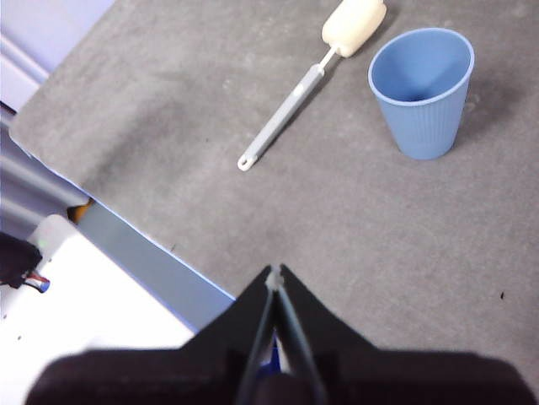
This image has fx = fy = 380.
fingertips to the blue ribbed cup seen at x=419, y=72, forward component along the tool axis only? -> Only counting the approach direction, the blue ribbed cup seen at x=419, y=72 is forward of the fingertip plane by 25.8 cm.
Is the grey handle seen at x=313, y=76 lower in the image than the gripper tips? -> No.
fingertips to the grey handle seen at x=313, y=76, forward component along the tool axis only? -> Only counting the approach direction, the grey handle seen at x=313, y=76 is forward of the fingertip plane by 38.2 cm.
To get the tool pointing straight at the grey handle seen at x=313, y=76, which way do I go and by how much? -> For a straight-on approach to the grey handle seen at x=313, y=76, shift the end effector 4.8 cm to the right and 4.6 cm up.
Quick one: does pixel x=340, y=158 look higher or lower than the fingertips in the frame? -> Pixel x=340, y=158 is higher in the frame.
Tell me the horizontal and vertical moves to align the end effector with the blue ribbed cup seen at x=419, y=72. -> Aiming the tool tip at the blue ribbed cup seen at x=419, y=72 without moving forward requires 13.4 cm to the right and 5.6 cm up.
